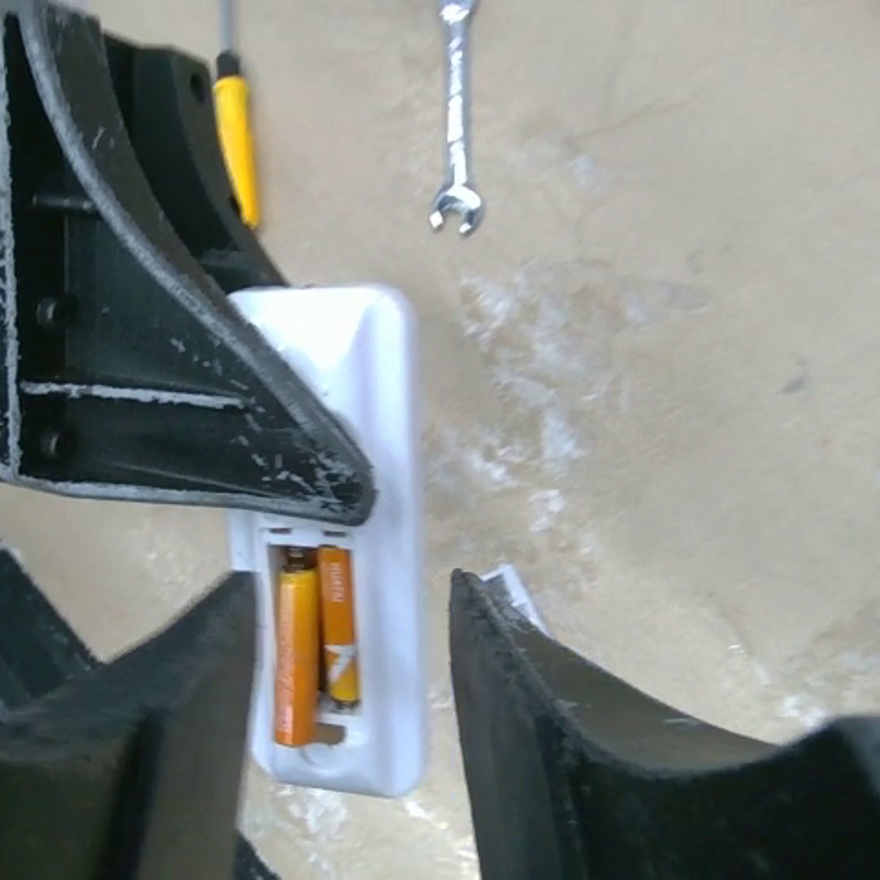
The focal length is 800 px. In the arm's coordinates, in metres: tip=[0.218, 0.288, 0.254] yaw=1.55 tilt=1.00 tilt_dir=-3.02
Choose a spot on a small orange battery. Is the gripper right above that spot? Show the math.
Small orange battery: at (334, 563)
Going straight down, the gripper lands at: (393, 590)
Offset right in the picture ≈ -0.014 m
Offset up in the picture ≈ 0.006 m
Picture right, in the arm's axes = (cos(yaw), sin(yaw)) = (cos(1.55), sin(1.55)) = (0.021, 1.000)
Picture up, in the arm's axes = (-sin(yaw), cos(yaw)) = (-1.000, 0.021)
Move = offset right · picture right + offset up · picture up = -0.014 · (0.021, 1.000) + 0.006 · (-1.000, 0.021) = (-0.006, -0.014) m
Goal = tip + move = (0.218, 0.288) + (-0.006, -0.014) = (0.212, 0.274) m
Length of the move = √((-0.006)² + (-0.014)²) = 0.015 m
Lined up (within 0.02 m)? 0.015 < 0.02, so yes
